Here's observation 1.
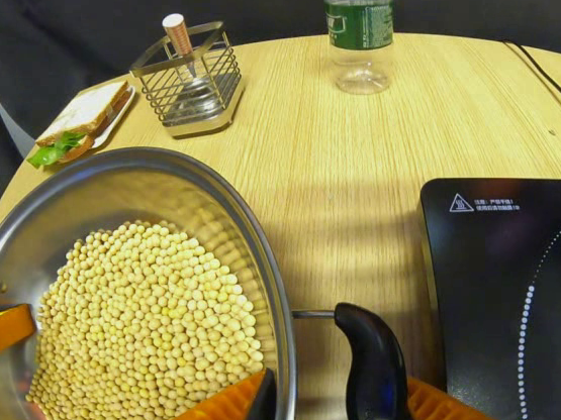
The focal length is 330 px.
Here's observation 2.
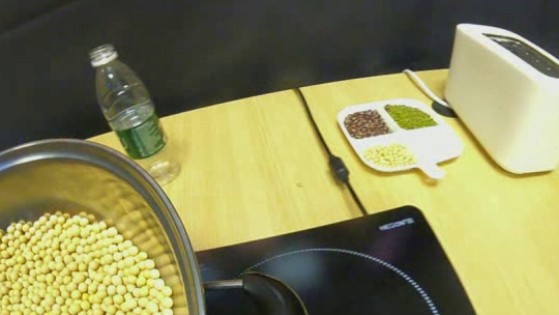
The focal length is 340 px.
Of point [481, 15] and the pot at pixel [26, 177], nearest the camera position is the pot at pixel [26, 177].
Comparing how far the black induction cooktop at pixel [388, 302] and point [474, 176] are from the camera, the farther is point [474, 176].
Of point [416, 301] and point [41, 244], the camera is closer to point [41, 244].
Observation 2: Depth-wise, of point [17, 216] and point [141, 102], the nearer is point [17, 216].
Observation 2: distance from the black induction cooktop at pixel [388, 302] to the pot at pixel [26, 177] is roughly 286 mm
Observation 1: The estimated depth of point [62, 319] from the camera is 194 mm.
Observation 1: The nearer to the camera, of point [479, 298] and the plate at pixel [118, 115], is point [479, 298].
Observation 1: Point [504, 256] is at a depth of 133 mm.
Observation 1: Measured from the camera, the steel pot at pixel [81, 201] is 202 mm away.
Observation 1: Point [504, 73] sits 283 mm from the camera.
